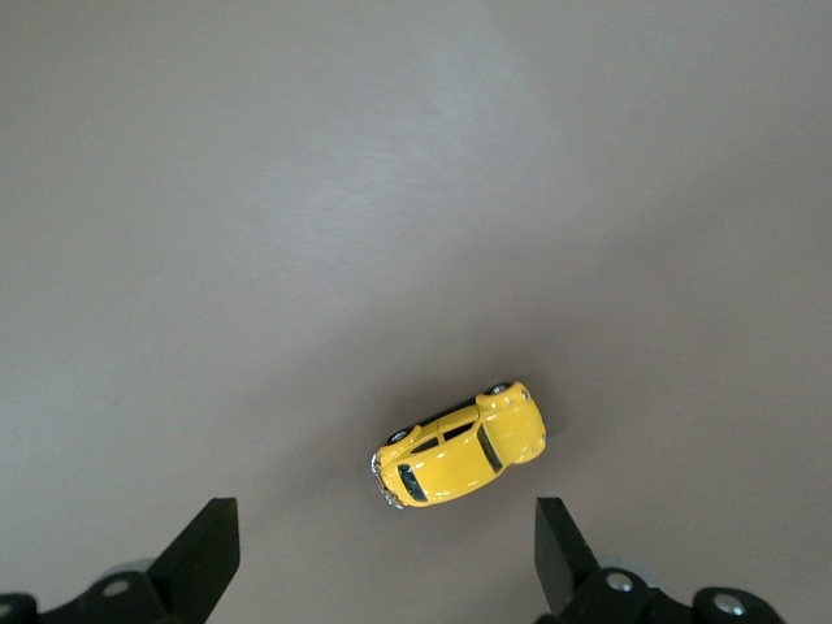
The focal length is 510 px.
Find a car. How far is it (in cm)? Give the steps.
Location: (463, 443)
Endpoints: (381, 487), (540, 412)
Size in the image = √((540 - 381)² + (487 - 412)²) = 176 px
Actual size ≈ 10.9 cm
Distance = focal length · actual size / size in the image = 510 · 10.9 / 176 = 31.6 cm
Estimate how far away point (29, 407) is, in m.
0.31
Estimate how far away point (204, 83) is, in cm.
28.7
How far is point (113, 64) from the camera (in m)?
0.28
